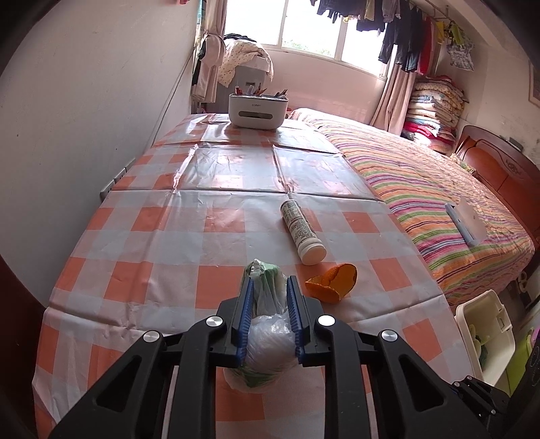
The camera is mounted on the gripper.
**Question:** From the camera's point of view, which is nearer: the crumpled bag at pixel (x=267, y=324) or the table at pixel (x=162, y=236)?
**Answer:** The crumpled bag

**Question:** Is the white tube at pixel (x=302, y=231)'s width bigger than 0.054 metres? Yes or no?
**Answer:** No

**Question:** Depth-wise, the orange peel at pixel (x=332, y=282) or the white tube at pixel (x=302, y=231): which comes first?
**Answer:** The orange peel

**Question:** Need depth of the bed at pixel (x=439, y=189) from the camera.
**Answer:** About 0.541 metres

